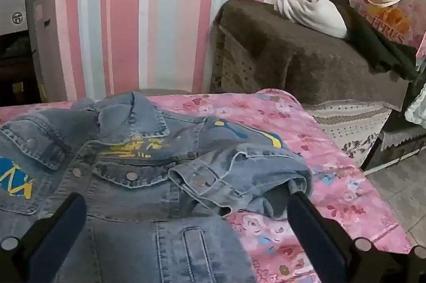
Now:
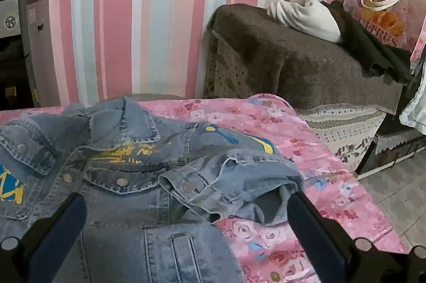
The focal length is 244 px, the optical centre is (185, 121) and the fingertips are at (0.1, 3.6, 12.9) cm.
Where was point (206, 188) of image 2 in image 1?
[216, 182]
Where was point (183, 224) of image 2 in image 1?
[194, 218]
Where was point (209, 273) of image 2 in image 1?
[220, 267]
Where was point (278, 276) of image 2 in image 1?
[286, 270]
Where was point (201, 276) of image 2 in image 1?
[212, 270]
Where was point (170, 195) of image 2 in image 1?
[181, 189]
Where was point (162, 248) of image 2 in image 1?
[173, 242]
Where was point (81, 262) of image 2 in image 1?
[93, 257]
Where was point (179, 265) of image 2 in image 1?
[191, 259]
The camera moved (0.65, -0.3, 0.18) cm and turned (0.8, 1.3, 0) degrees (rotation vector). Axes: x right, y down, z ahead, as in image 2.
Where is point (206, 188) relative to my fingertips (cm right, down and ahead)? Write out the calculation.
Same point in image 1: (216, 182)
Lens distortion: small
Corrected for the turn = (216, 182) rotated by (-0.8, -1.3, 0) degrees = (210, 185)
Parallax in x = 210 − 206 = 4 px, too small to triangulate
Depth by eye ≈ 30.2 cm
Right of the camera ≈ 2.7 cm
Down from the camera ≈ 8.5 cm
From the fingertips = (right, down, depth) − fingertips = (2.7, 8.5, 30.2) − (0.1, 3.6, 12.9) = (2.6, 4.9, 17.3) cm
Would closing now pinch that exact spot? no
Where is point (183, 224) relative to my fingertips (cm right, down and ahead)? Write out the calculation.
Same point in image 1: (194, 218)
Lens distortion: small
Corrected for the turn = (194, 218) rotated by (-0.8, -1.3, 0) degrees = (188, 222)
Parallax in x = 188 − 183 = 5 px, too small to triangulate
Depth by eye ≈ 25.6 cm
Right of the camera ≈ -0.2 cm
Down from the camera ≈ 11.6 cm
From the fingertips = (right, down, depth) − fingertips = (-0.2, 11.6, 25.6) − (0.1, 3.6, 12.9) = (-0.3, 8.0, 12.7) cm
Would closing now pinch that exact spot? no
